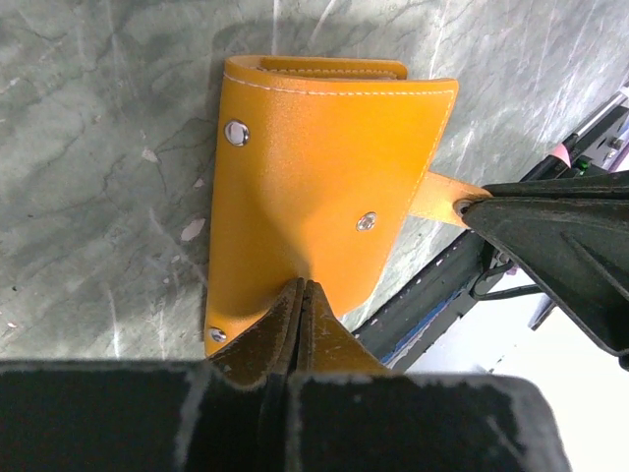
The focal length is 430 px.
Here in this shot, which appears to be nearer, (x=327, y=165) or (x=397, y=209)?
(x=327, y=165)

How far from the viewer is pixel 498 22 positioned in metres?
0.177

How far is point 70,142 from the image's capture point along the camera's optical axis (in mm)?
92

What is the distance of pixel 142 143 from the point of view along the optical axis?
10.3 cm

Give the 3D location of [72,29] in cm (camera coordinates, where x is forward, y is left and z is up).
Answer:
(8.2, 4.7, 4.0)

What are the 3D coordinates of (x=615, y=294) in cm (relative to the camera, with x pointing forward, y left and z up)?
(16.3, -11.9, -2.3)

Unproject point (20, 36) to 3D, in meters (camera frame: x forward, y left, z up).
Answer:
(0.078, 0.053, 0.036)

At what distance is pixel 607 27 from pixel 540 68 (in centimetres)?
7.9

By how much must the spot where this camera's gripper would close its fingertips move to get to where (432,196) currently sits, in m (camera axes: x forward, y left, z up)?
(0.022, -0.051, 0.034)

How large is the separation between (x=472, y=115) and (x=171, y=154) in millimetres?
153

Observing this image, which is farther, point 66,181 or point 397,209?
point 397,209

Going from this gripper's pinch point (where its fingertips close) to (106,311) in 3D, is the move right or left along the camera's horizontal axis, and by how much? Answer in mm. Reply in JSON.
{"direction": "left", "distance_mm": 57}

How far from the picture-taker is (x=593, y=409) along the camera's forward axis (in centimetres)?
78.5

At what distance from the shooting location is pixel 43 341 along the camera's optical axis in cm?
11.4

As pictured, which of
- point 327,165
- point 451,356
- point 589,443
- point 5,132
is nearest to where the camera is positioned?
point 5,132

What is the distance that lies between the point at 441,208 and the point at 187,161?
0.107 m

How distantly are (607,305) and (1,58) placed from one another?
207 millimetres

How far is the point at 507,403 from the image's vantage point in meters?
0.032

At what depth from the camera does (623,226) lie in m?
0.138

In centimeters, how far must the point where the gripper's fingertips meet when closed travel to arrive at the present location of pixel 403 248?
9.8

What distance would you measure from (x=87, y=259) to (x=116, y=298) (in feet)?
0.058

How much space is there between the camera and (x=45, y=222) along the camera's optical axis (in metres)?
0.098

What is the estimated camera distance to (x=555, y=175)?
0.335 meters

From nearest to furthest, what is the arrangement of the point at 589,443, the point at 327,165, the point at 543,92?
1. the point at 327,165
2. the point at 543,92
3. the point at 589,443

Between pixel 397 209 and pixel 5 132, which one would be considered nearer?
pixel 5 132

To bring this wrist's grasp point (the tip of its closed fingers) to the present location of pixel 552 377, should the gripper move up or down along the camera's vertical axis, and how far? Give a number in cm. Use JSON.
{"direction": "down", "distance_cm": 25.8}
